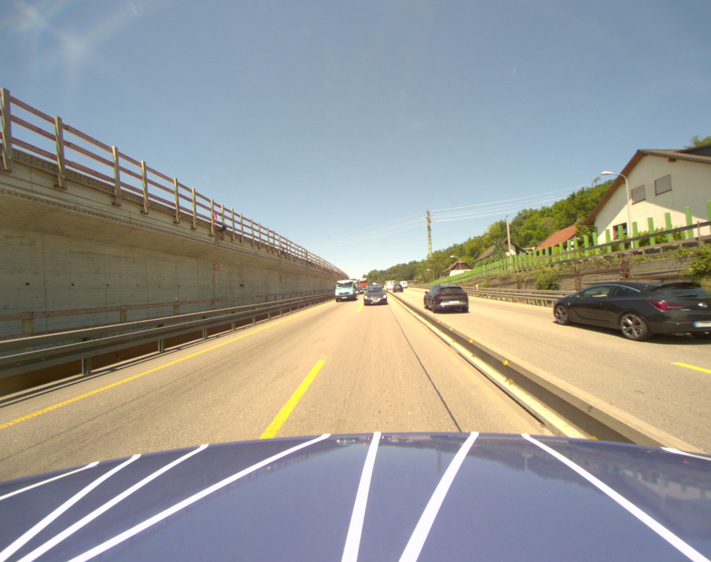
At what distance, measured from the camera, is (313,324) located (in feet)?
43.2

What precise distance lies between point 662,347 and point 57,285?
16134mm

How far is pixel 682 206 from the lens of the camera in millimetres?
20270

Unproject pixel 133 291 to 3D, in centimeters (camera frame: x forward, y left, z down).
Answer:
(1162, 834, 43)

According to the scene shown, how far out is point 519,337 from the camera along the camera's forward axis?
820 cm

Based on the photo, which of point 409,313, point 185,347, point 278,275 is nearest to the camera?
point 185,347

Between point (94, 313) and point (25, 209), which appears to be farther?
point (94, 313)

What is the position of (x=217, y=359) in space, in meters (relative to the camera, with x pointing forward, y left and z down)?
(7.50, 3.44, 1.98)

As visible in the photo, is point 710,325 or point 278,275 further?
point 278,275

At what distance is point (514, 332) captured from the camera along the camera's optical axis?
29.6 feet

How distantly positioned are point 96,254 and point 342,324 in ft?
28.9

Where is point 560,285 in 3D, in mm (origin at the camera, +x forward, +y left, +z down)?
(15794, -11914, 268)

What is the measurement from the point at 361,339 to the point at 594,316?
6792 millimetres

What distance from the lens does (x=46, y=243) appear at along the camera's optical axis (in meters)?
8.91

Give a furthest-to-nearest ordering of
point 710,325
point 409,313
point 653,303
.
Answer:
point 409,313
point 653,303
point 710,325

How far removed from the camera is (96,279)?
10.3 meters

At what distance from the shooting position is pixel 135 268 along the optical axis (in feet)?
38.7

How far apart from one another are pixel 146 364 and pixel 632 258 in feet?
57.5

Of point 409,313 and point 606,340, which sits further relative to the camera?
point 409,313

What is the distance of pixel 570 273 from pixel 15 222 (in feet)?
70.8

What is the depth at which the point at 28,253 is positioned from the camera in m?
8.47

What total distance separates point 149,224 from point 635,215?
35.1 meters

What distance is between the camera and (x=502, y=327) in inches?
399
